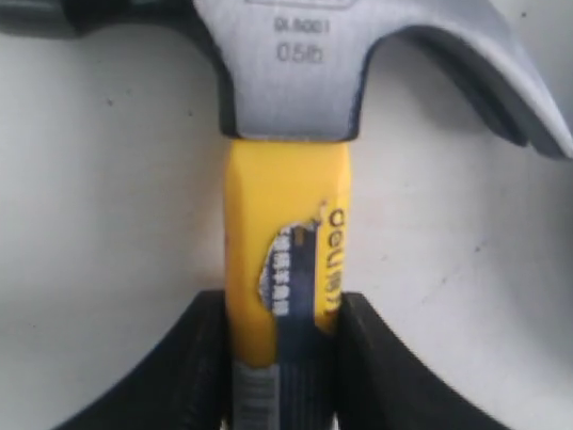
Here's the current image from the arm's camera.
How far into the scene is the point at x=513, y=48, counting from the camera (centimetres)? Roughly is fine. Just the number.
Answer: 10
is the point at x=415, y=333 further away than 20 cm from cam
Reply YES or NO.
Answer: NO.
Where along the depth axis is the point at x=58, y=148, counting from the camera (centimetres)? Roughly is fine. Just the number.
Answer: 11
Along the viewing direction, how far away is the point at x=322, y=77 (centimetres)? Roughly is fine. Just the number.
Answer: 9
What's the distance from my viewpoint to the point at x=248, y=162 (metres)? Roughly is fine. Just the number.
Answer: 0.09
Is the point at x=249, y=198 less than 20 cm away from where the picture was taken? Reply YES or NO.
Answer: YES.
